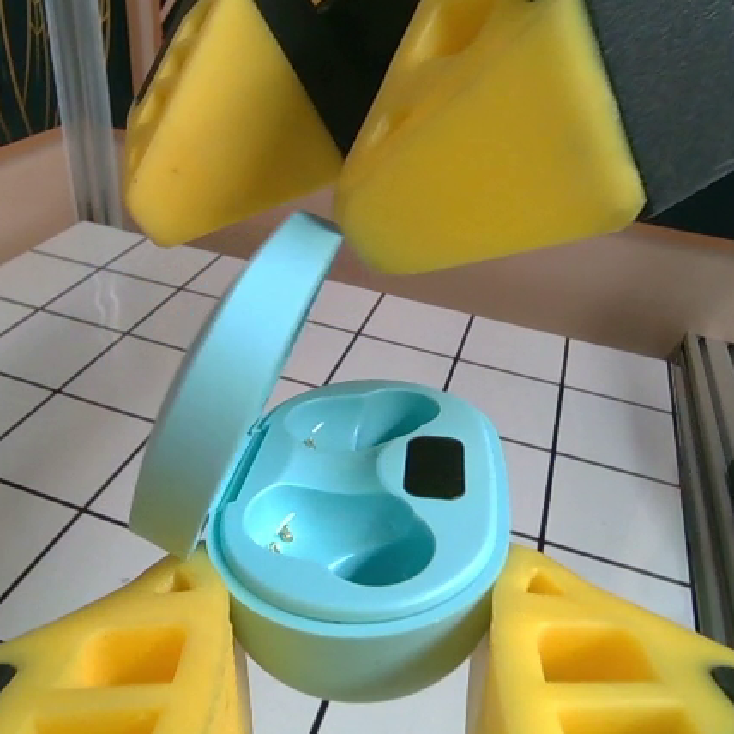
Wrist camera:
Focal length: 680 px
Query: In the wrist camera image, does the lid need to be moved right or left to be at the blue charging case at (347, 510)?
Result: Right
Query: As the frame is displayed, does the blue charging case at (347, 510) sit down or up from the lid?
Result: Down
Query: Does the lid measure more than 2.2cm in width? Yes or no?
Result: No
